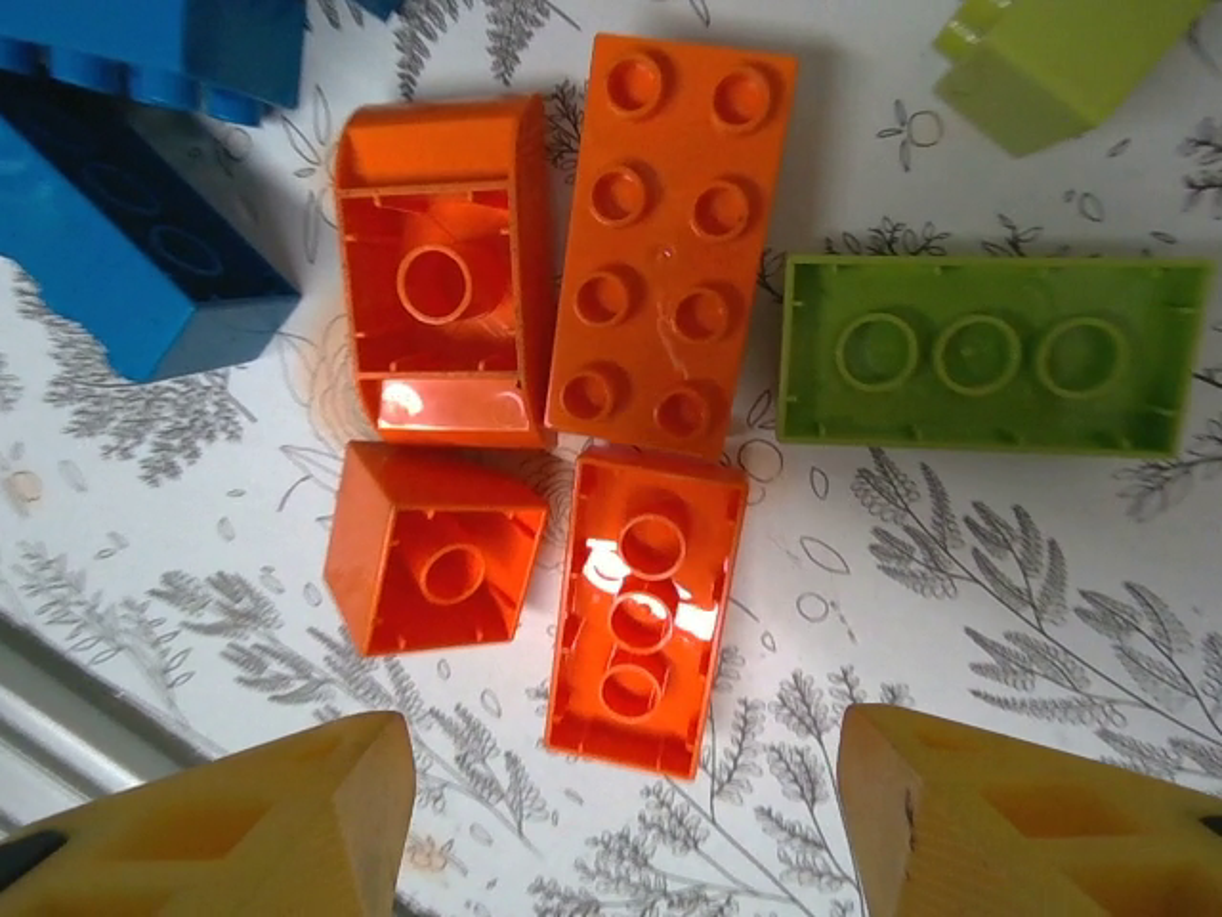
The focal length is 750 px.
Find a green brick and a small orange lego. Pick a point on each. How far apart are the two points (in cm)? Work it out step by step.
Green brick: at (1020, 354), depth ≈ 11.9 cm
Small orange lego: at (434, 533), depth ≈ 13.6 cm
Difference in the image plane ≈ 10.3 cm
Depth difference = 13.6 − 11.9 = 1.7 cm
Straight-line distance = √(difference in the image plane² + depth difference²) = √(10.3² + 1.7²) = 10.4 cm
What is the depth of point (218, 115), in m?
0.13
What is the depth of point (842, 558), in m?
0.15
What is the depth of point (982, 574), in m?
0.14
